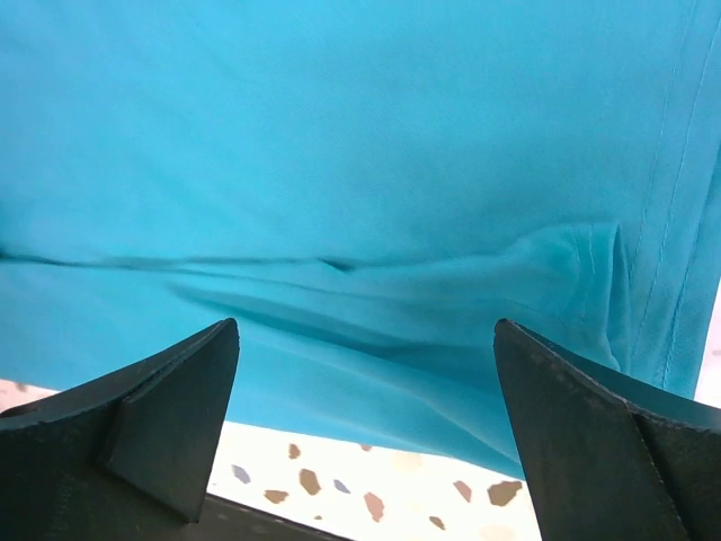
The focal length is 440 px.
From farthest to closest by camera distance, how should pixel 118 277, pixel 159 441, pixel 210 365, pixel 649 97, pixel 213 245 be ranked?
pixel 118 277, pixel 213 245, pixel 649 97, pixel 210 365, pixel 159 441

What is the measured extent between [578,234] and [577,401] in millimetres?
95

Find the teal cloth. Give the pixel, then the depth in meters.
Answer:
(361, 169), 0.192 meters

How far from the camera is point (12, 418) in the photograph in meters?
0.069

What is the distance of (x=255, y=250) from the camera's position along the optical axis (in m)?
0.221

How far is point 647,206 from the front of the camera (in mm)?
158

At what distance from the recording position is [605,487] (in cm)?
8.0

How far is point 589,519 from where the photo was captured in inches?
3.40

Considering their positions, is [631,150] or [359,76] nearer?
[631,150]

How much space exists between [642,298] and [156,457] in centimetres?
16.8

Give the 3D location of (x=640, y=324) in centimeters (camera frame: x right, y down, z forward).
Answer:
(10.4, 1.8, 16.9)

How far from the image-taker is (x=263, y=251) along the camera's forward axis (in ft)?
0.722

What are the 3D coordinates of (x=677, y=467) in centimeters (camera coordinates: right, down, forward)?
(4.3, 2.7, 6.2)

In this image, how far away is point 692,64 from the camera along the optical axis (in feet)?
0.466

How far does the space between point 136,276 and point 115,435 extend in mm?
198

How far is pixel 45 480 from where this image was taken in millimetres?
61

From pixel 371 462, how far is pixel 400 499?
0.086ft

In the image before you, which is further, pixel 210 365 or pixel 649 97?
pixel 649 97
